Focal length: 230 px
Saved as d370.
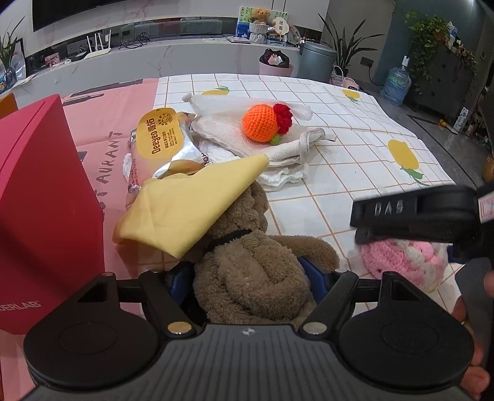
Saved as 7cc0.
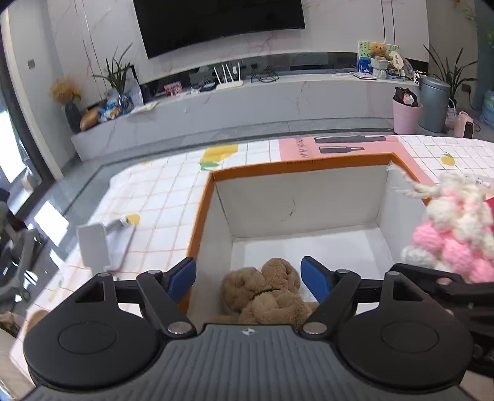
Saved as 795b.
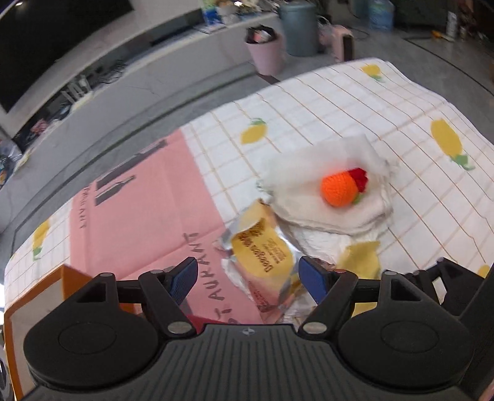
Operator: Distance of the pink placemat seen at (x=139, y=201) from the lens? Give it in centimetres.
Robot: 34.2 cm
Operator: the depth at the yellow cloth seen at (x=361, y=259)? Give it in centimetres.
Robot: 21.2 cm
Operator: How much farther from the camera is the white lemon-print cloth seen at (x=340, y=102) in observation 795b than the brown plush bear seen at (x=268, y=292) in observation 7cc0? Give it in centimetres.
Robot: 18.3 cm
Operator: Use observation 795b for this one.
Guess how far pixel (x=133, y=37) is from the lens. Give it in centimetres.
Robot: 111.2 cm
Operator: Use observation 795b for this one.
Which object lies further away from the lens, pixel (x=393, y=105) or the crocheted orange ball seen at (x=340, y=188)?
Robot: Pixel (x=393, y=105)
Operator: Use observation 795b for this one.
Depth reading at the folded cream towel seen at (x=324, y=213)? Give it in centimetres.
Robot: 23.9 cm
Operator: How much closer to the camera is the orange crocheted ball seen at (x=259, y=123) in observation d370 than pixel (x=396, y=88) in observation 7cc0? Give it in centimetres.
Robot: 89.6 cm
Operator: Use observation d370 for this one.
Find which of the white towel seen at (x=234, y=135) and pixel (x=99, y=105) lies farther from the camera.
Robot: Pixel (x=99, y=105)
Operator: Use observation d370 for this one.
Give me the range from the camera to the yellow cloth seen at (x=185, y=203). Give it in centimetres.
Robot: 11.5 cm
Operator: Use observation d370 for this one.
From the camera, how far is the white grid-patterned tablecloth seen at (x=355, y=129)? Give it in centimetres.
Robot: 34.5 cm
